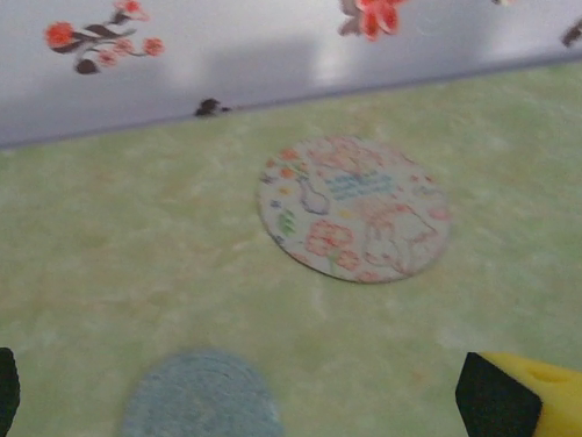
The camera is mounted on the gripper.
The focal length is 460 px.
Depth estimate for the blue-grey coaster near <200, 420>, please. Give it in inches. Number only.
11.8
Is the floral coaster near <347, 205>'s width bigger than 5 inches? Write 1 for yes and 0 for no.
1
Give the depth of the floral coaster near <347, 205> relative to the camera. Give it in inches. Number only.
16.8
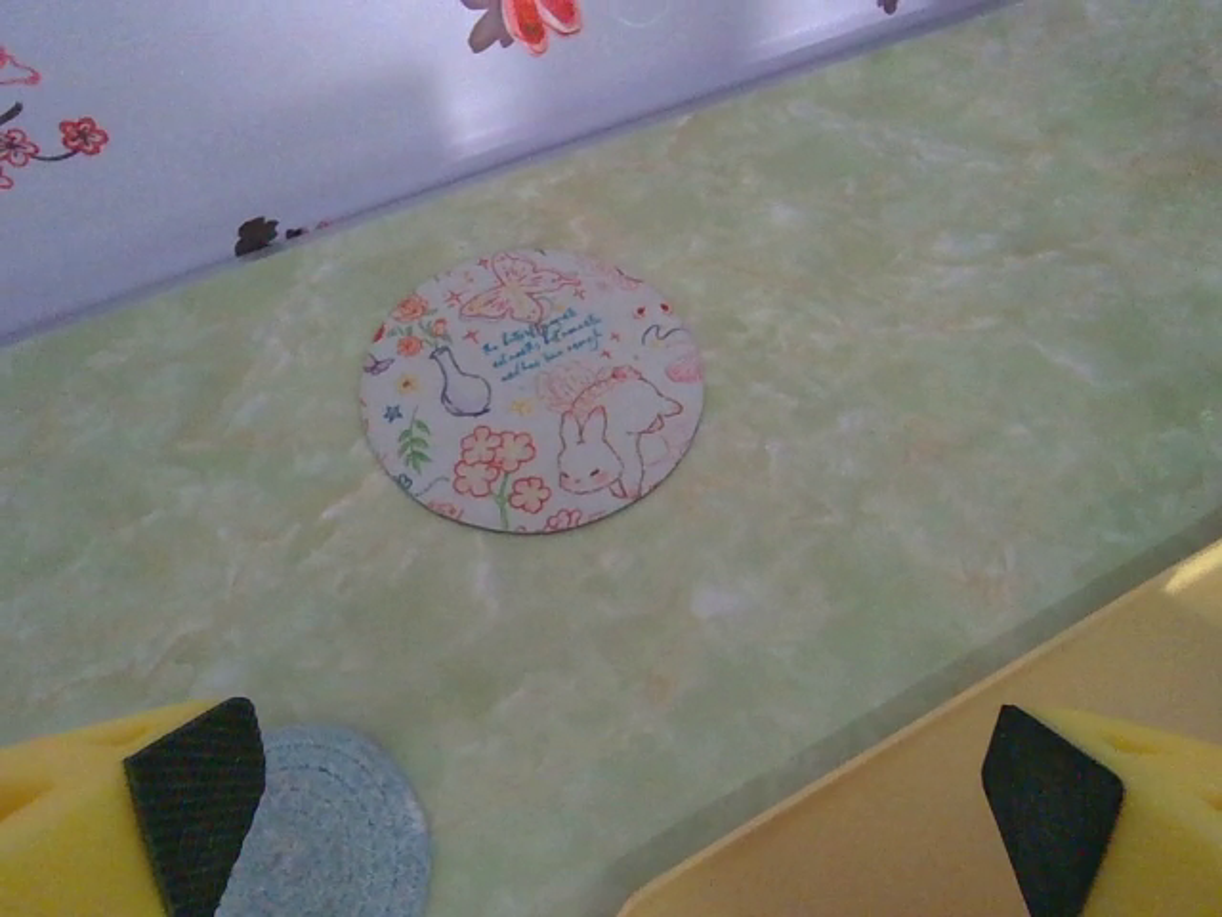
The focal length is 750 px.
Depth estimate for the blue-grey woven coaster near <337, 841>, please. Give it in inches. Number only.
10.7
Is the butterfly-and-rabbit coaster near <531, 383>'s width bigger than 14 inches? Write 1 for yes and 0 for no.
0
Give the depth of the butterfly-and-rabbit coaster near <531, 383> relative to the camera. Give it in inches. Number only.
15.2
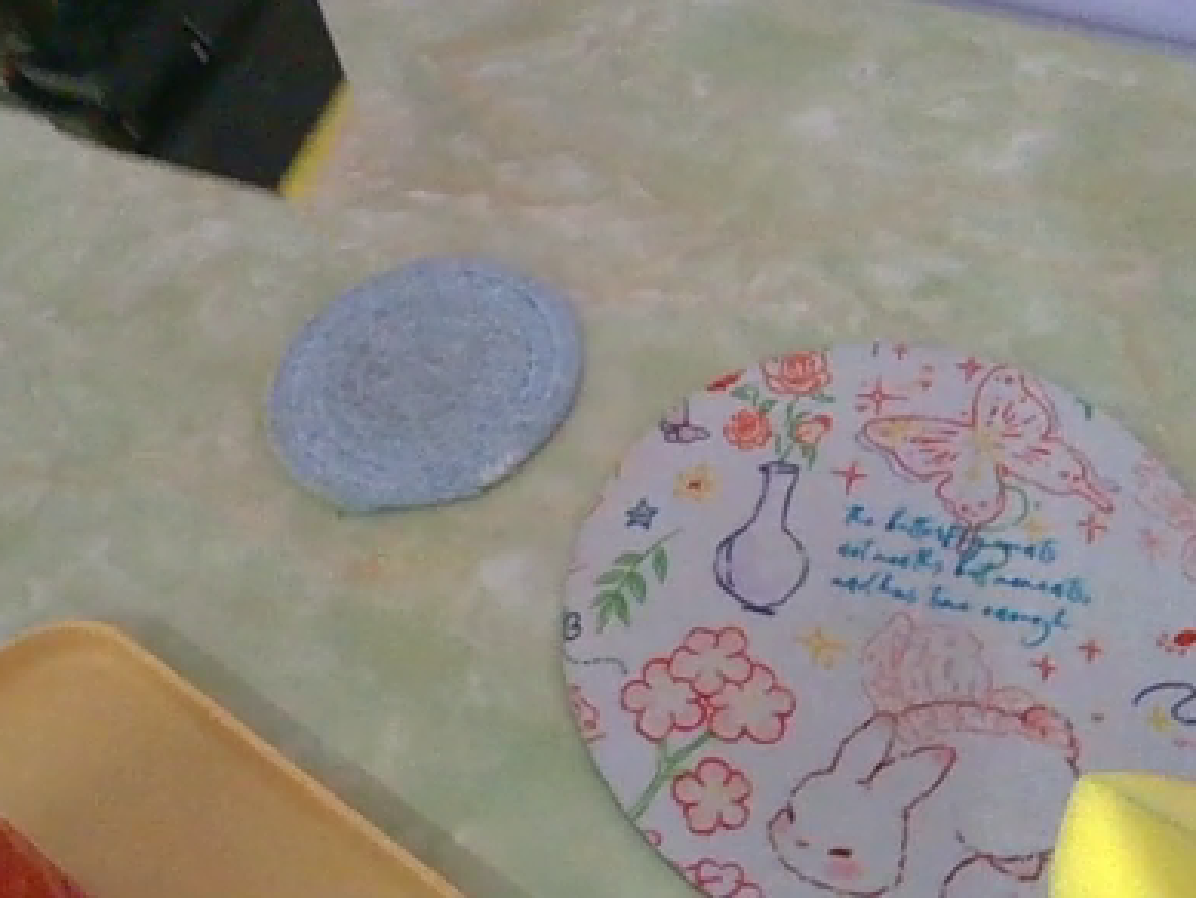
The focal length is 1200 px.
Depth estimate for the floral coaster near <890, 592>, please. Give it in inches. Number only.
12.7
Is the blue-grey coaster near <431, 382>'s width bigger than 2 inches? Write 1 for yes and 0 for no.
1
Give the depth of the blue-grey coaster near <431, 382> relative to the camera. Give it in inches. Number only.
15.8
